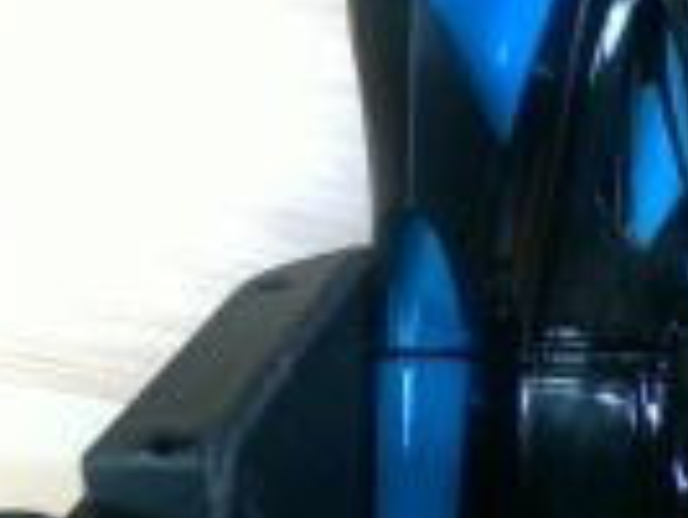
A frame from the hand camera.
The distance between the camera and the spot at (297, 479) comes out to 79 mm.
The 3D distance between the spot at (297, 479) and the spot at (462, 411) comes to 16 mm.
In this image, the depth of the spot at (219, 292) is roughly 154 mm.
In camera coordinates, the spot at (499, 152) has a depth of 89 mm.
